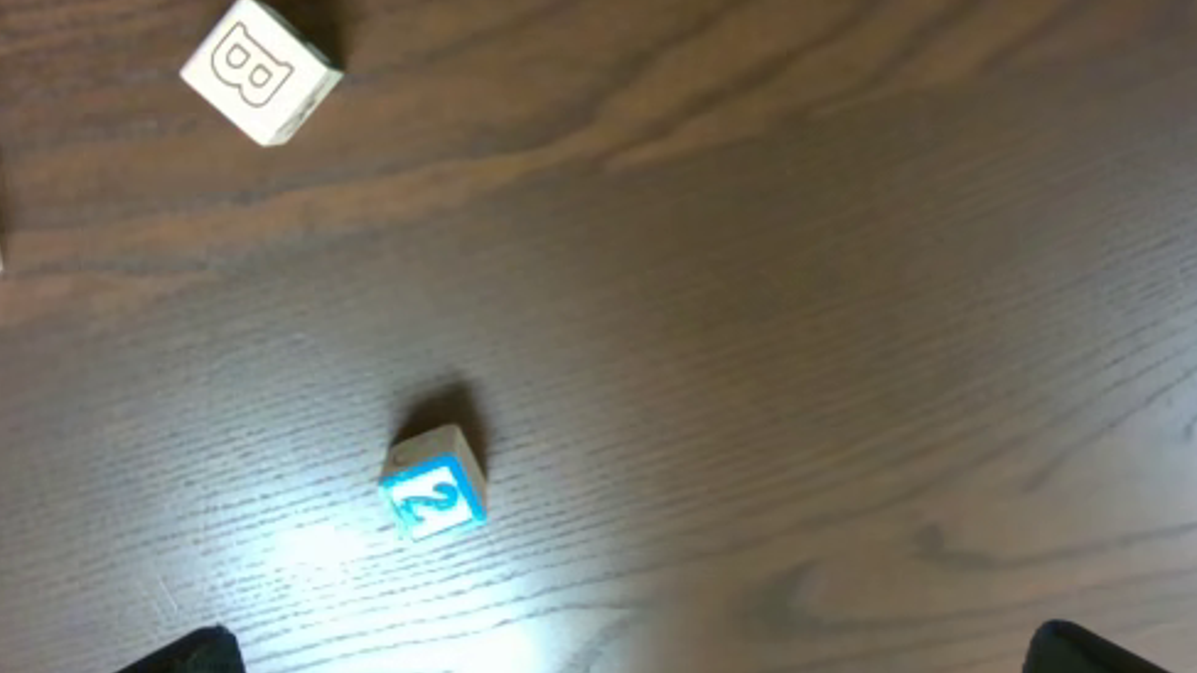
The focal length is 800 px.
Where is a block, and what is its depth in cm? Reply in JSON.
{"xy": [261, 74], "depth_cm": 22.8}
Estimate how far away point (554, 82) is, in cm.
27.0
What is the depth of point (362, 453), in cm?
30.0
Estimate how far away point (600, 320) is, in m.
0.298
